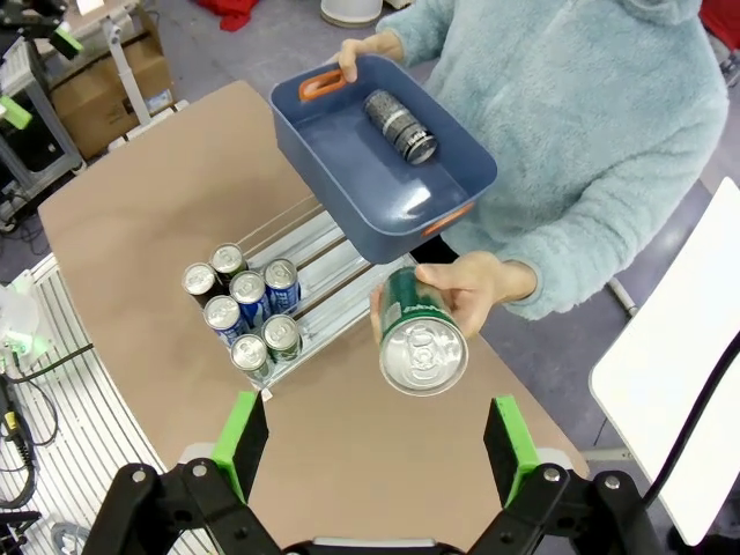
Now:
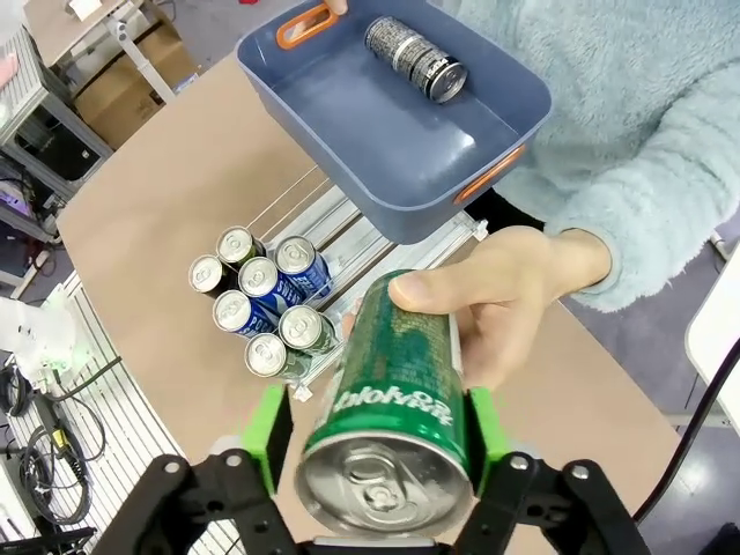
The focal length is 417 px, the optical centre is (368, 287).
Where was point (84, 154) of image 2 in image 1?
[51, 147]
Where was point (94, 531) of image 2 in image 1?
[38, 516]
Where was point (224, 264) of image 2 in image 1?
[215, 273]
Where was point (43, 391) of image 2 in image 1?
[1, 371]
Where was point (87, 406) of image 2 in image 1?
[42, 392]
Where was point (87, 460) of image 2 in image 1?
[36, 445]
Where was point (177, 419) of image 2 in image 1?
[144, 408]
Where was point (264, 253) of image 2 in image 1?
[248, 269]
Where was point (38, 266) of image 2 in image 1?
out of view
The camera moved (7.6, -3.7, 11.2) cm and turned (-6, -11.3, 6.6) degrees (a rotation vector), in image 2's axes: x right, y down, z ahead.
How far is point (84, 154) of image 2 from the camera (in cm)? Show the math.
In image 1: (51, 147)
Lens distortion: too large to triangulate
Depth by eye ≈ 156.5 cm
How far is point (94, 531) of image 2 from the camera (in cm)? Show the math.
In image 1: (38, 516)
Lens distortion: too large to triangulate
Depth by eye ≈ 63.8 cm
